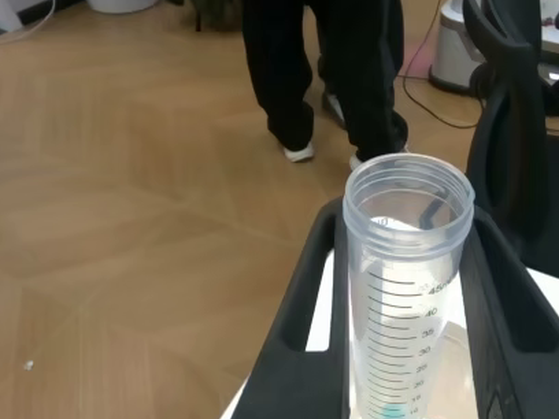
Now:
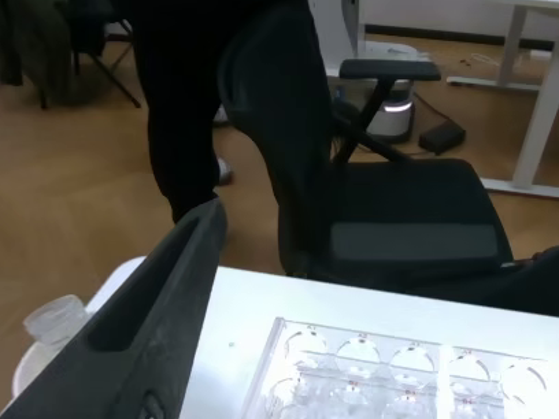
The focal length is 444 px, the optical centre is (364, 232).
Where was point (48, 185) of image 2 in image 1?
[196, 106]
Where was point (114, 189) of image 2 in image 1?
[255, 120]
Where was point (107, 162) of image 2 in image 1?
[251, 91]
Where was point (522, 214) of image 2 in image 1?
out of view
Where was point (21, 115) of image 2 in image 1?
[177, 34]
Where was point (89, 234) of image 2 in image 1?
[229, 162]
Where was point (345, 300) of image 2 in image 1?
out of view
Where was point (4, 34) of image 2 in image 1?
out of view
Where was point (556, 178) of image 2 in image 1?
out of view
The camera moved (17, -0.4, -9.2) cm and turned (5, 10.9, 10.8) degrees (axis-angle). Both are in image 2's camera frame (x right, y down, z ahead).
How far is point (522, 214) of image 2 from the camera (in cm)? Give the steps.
In image 1: out of view, so can't triangulate
Depth ≈ 163.3 cm
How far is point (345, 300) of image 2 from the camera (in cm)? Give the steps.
In image 1: out of view, so can't triangulate
Depth ≈ 42.1 cm
